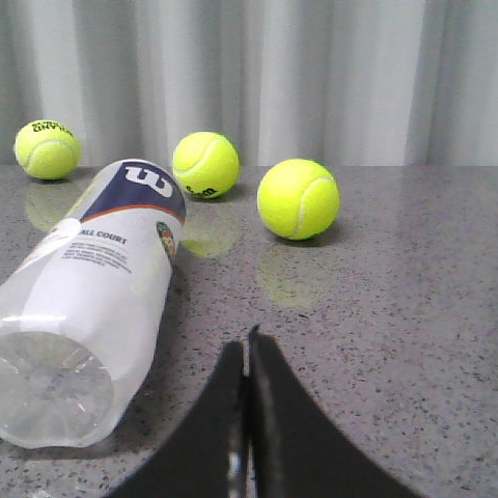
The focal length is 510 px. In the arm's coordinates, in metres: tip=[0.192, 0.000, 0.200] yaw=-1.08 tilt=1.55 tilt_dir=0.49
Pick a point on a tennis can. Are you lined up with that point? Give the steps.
Tennis can: at (83, 300)
Going straight down, the gripper lands: below the image
Gap right in the image: about -0.067 m
Gap up in the image: about 0.083 m
Image right, in the arm's axes = (cos(yaw), sin(yaw)) = (cos(-1.08), sin(-1.08)) = (0.471, -0.882)
Image up, in the arm's axes = (-sin(yaw), cos(yaw)) = (0.882, 0.471)
Move = gap right * image right + gap up * image up = -0.067 * (0.471, -0.882) + 0.083 * (0.882, 0.471) = (0.042, 0.098) m
Target = tip + move = (0.192, 0.000) + (0.042, 0.098) = (0.234, 0.098) m
Distance to move = sqrt(0.042^2 + 0.098^2) = 0.107 m
Lined up (within 0.02 m)? 0.107 >= 0.02, so no
